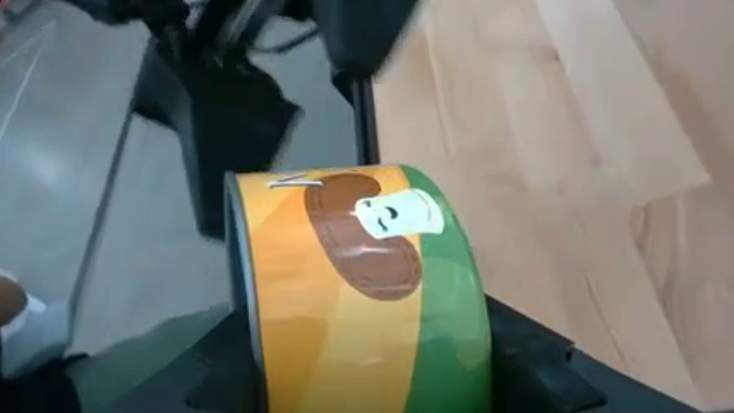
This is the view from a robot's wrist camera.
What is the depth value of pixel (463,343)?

~8.1 cm

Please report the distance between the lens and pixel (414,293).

~8.1 cm

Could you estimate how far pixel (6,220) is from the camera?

~303.7 cm

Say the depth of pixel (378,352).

~7.7 cm

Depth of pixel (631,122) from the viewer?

~35.6 cm

